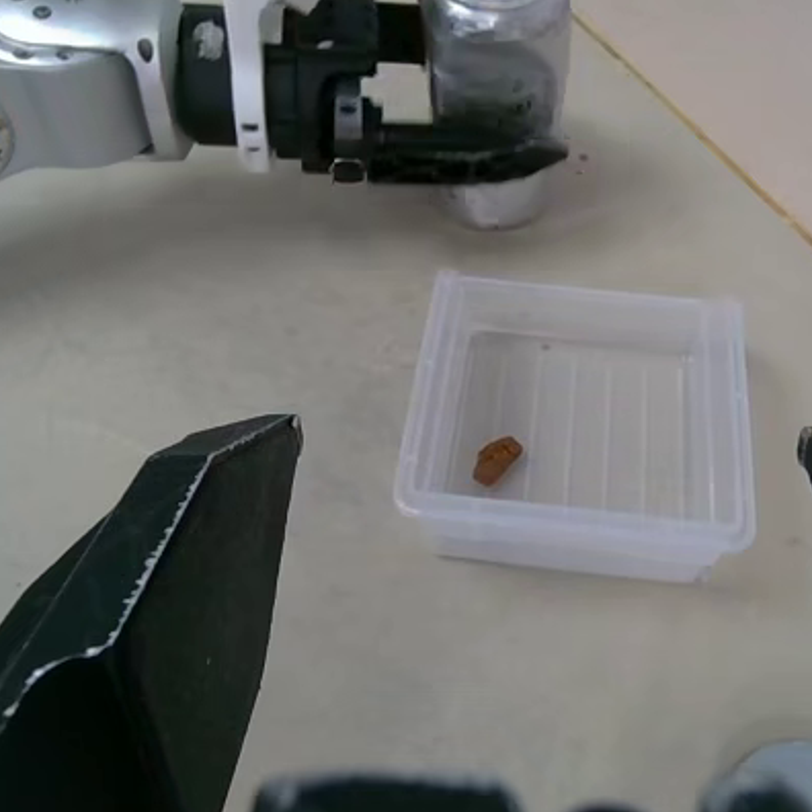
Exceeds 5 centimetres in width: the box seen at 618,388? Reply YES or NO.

YES.

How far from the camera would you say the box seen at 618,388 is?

Depth: 30.4 centimetres.

